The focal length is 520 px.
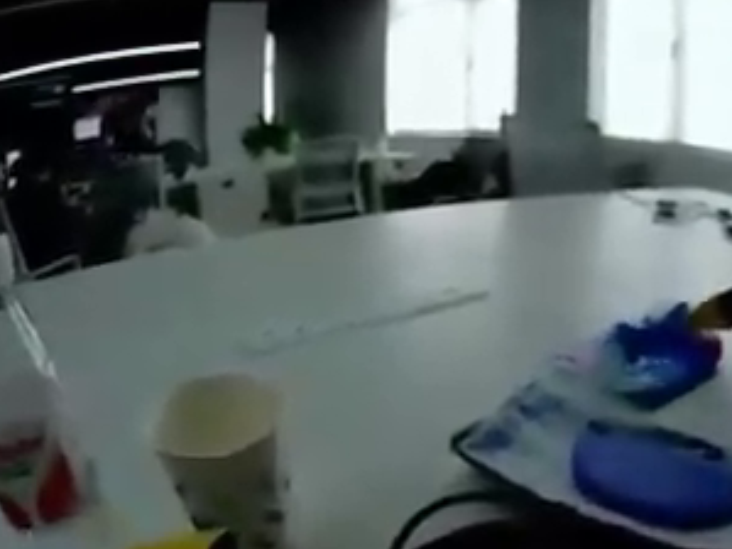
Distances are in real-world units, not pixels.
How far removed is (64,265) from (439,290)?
1.998 m

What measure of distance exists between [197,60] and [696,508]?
21.086 feet

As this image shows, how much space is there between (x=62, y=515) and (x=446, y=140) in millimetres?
3964

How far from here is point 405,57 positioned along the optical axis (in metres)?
4.300

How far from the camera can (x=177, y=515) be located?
0.269 metres

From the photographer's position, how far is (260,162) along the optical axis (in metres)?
3.423

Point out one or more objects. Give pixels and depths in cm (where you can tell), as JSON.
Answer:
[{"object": "red label", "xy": [37, 493]}, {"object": "white paper cup", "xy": [226, 461], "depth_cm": 19.6}, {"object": "clear plastic bag", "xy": [512, 432]}, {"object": "white round table", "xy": [385, 290], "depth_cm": 64.3}, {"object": "blue packet", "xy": [659, 356], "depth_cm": 37.8}]

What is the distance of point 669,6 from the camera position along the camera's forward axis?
2.125 metres

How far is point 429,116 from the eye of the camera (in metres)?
4.125

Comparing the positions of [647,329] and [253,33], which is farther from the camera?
[253,33]

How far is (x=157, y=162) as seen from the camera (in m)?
2.786

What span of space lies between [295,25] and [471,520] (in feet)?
22.099

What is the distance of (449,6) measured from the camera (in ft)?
12.115

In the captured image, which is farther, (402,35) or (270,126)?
(402,35)

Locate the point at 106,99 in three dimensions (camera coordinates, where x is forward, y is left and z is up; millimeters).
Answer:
(5063, 2975, 1937)

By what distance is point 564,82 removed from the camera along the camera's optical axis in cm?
283.8

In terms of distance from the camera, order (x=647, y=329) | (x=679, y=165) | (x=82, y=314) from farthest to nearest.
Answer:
(x=679, y=165)
(x=82, y=314)
(x=647, y=329)

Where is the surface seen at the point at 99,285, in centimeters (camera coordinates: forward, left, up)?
(78.0, 44.5, -0.9)
